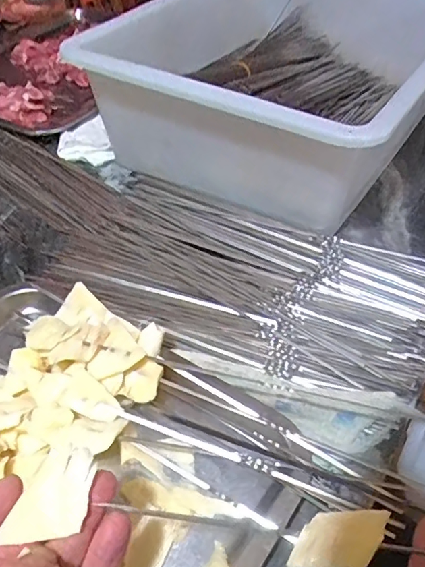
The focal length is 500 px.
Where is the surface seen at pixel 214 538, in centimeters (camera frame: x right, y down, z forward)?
(0.1, 15.3, 29.3)

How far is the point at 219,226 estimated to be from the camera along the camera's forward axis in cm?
49.7

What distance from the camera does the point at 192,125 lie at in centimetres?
48.4

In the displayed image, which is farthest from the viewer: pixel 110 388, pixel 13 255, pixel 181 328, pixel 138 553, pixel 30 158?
pixel 30 158

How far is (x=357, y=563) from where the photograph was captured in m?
0.236

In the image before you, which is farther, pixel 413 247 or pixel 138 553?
pixel 413 247

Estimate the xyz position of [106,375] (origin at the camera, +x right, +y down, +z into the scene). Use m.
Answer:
(-0.074, 0.064, 0.351)

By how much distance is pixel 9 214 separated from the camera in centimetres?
51.6

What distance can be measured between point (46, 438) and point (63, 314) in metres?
0.101

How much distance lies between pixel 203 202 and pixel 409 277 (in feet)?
0.710

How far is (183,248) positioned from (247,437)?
0.677 ft

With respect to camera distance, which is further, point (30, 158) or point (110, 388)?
point (30, 158)

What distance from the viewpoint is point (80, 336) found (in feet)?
1.197

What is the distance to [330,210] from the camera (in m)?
0.475

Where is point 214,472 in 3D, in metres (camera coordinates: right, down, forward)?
(0.001, 0.125, 0.327)

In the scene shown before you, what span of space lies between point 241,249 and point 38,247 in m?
0.191

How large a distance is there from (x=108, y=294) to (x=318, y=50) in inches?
18.94

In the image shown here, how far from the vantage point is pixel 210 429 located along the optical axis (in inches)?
13.15

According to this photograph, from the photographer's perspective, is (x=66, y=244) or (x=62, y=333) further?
(x=66, y=244)

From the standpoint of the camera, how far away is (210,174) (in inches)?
20.44

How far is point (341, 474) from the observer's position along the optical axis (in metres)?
0.315

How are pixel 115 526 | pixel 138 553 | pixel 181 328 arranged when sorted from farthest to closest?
1. pixel 181 328
2. pixel 138 553
3. pixel 115 526

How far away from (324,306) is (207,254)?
0.389ft
